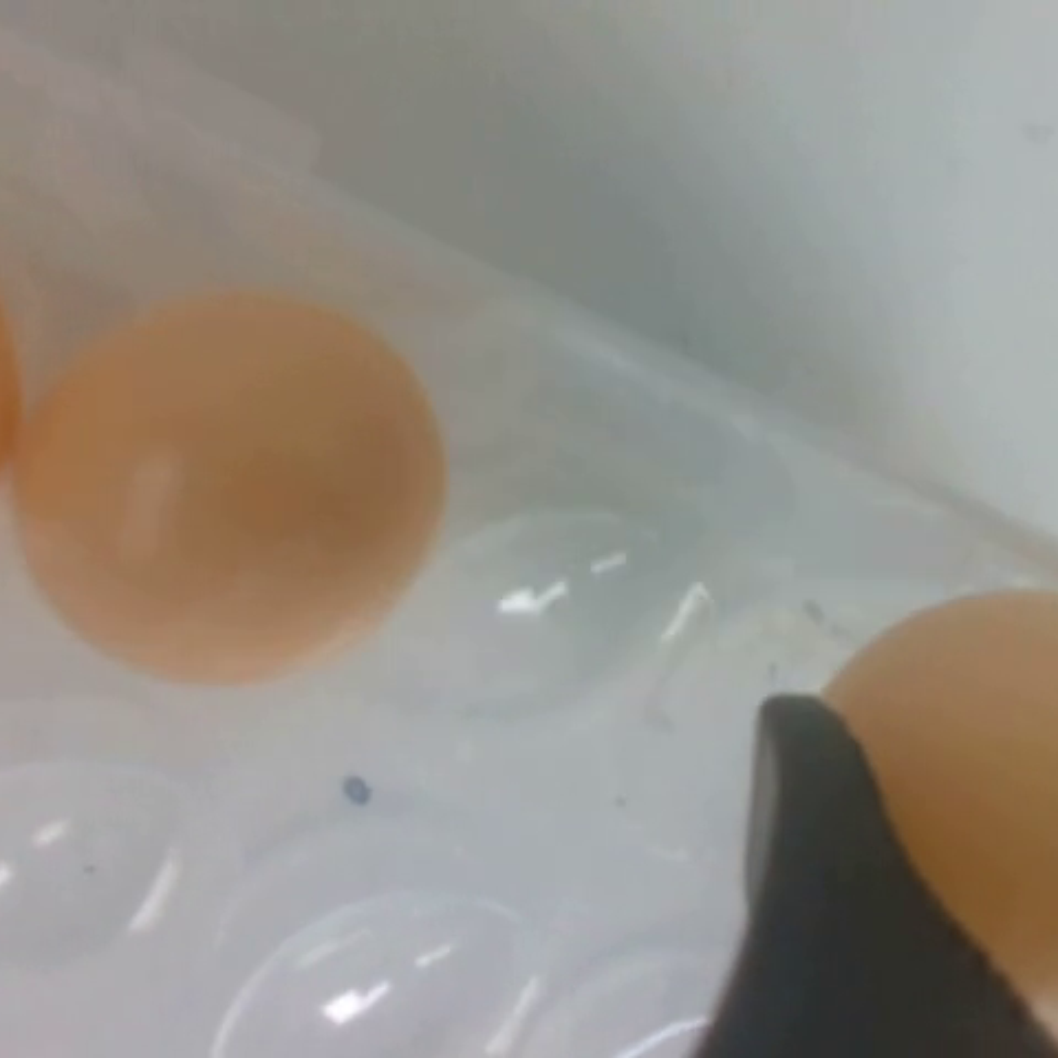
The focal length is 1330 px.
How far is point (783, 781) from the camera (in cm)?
10.0
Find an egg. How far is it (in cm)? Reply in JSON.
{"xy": [230, 468], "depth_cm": 15.6}
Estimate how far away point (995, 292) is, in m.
0.185
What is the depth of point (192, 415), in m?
0.157
